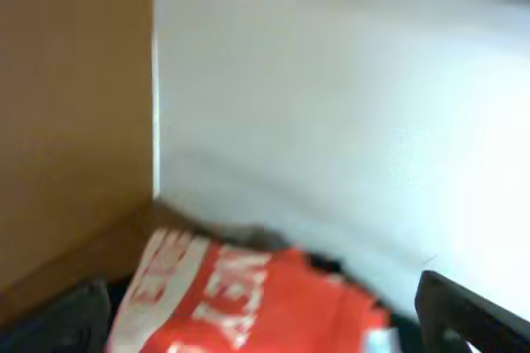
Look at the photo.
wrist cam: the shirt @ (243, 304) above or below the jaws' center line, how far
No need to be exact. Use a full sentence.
In the gripper's frame, the shirt's up/down displacement from the approach line is 151 millimeters down.
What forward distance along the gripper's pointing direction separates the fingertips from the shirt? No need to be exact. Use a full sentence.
Depth-wise, along the approach, the shirt lies in front of the fingers by 131 millimeters.
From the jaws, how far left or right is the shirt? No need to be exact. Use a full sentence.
With respect to the gripper tips, the lateral displacement of the shirt is 18 millimeters to the left.
